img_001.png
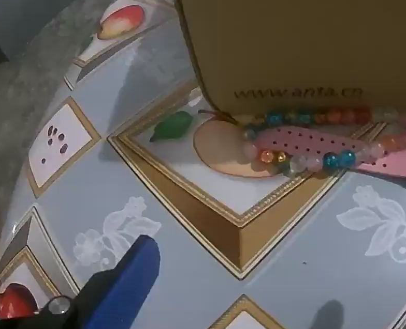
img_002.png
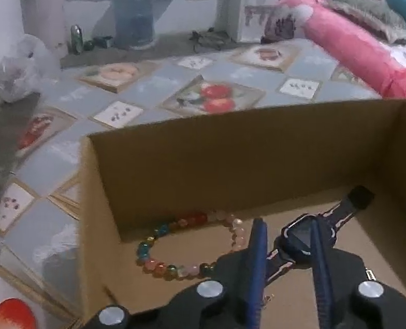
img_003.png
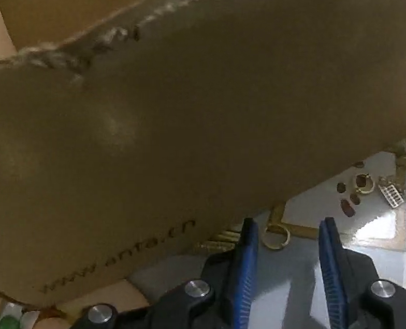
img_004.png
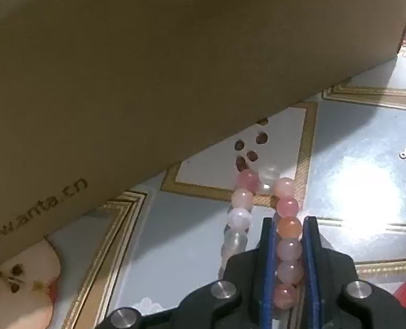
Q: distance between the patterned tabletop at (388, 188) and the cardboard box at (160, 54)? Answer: about 0.114 m
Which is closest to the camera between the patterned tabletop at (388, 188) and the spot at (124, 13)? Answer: the spot at (124, 13)
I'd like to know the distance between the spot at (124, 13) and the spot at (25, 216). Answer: about 0.101 m
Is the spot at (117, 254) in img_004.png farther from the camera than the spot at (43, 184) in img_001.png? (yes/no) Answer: no
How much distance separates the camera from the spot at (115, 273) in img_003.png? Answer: about 0.129 m
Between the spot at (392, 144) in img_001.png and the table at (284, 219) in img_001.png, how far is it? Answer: about 0.076 m
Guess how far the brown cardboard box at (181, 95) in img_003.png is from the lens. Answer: about 0.075 m
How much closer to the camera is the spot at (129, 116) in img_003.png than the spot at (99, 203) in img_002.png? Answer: 0.145 m
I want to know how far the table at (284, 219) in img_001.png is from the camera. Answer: about 0.161 m
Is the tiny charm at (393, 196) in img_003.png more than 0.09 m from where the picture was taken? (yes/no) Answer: yes
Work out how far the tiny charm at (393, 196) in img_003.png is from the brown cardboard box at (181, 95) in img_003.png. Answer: about 0.123 m
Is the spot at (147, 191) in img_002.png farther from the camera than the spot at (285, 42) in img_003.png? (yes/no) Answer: yes
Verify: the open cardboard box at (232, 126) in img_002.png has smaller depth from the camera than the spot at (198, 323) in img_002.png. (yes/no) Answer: no
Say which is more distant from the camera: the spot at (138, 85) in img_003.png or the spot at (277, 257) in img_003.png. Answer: the spot at (277, 257) in img_003.png
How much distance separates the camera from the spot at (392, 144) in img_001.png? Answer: about 0.157 m
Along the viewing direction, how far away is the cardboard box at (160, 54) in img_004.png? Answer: about 0.107 m
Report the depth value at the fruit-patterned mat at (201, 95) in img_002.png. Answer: about 0.490 m
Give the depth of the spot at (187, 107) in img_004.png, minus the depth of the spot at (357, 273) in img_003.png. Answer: 0.053 m
